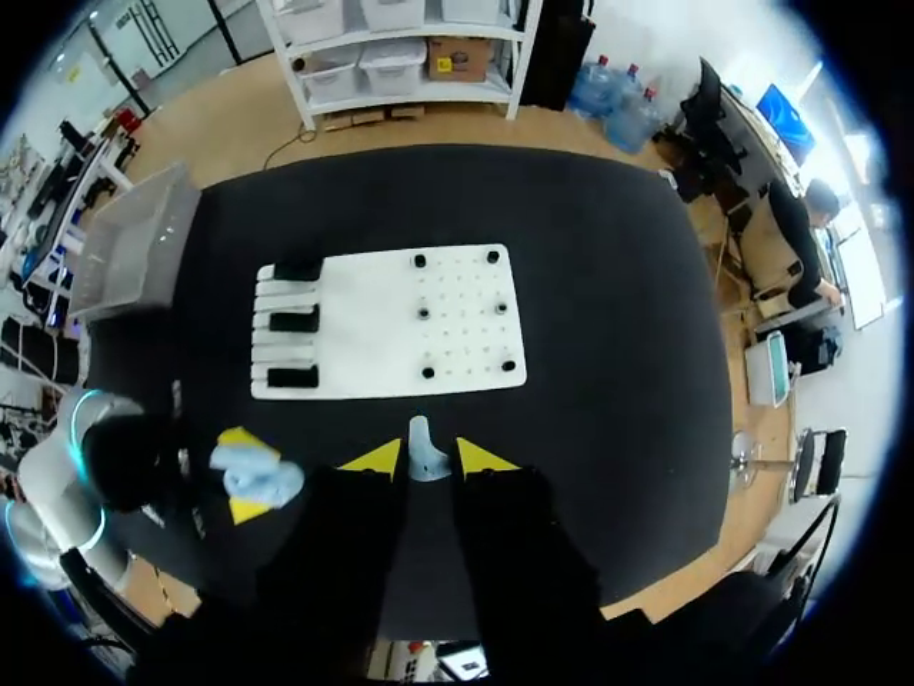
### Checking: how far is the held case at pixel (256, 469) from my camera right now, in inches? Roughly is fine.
about 5in

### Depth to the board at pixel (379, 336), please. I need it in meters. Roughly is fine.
about 0.30m

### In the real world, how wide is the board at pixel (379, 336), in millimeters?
about 157mm

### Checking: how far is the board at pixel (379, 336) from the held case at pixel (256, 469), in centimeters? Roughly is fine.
about 19cm

